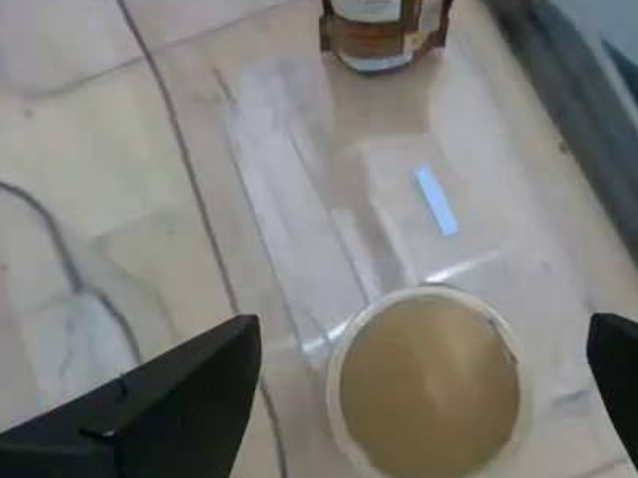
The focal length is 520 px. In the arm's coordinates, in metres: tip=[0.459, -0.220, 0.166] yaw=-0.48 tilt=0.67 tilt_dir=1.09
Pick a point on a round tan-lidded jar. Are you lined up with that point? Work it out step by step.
Round tan-lidded jar: at (428, 392)
Where the gripper would land if it went straight down: (409, 354)
Gap right in the image ≈ 0.005 m
Gap up in the image ≈ -0.010 m
Image right, in the arm's axes = (cos(yaw), sin(yaw)) = (cos(-0.48), sin(-0.48)) = (0.887, -0.462)
Image up, in the arm's axes = (-sin(yaw), cos(yaw)) = (0.462, 0.887)
Move = gap right × image right + gap up × image up = 0.005 × (0.887, -0.462) + (-0.010) × (0.462, 0.887) = (0.000, -0.011) m
Goal = tip + move = (0.459, -0.220) + (0.000, -0.011) = (0.459, -0.231) m
Length of the move = √(0.000² + (-0.011)²) = 0.011 m
Lined up (within 0.02 m)? 0.011 < 0.02, so yes
